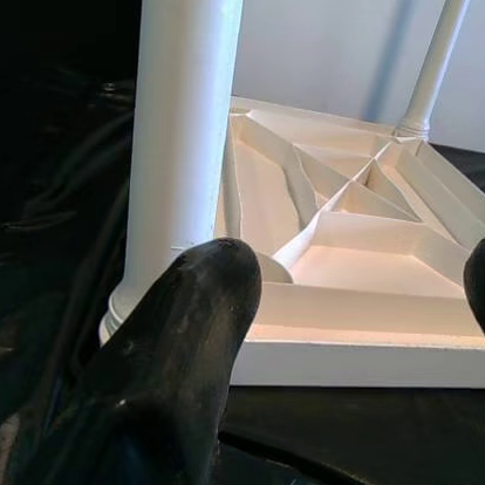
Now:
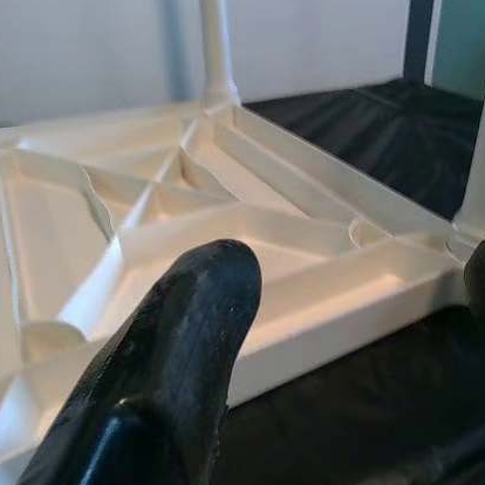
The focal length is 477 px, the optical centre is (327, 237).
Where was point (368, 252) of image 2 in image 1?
out of view
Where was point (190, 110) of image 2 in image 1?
[384, 133]
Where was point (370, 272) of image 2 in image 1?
out of view
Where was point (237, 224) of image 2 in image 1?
[413, 240]
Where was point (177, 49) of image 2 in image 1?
[384, 78]
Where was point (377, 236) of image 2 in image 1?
out of view
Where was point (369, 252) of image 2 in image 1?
out of view
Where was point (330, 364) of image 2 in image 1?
[474, 390]
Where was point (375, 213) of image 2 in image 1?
out of view
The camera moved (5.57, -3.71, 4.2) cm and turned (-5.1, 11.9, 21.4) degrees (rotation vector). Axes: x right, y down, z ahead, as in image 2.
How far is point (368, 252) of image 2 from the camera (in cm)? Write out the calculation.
Same point in image 1: out of view, so can't triangulate
Depth ≈ 35.8 cm
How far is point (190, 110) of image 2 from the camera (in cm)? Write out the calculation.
Same point in image 1: (384, 133)
Lens distortion: small
With the camera's turn undone = (384, 133) rotated by (5.1, -11.9, -21.4) degrees = (236, 92)
Shift in x = 236 − 190 = 46 px
Pixels from centre = 236 − 327 = -91 px
Depth = (focal length × move right − pixels from centre × move ahead) / shift = (477 × 5.57 − (-91) × 4.2) / 46 = (2656.89 − (-382.2)) / 46 = 3039.09 / 46 = 66.1 cm
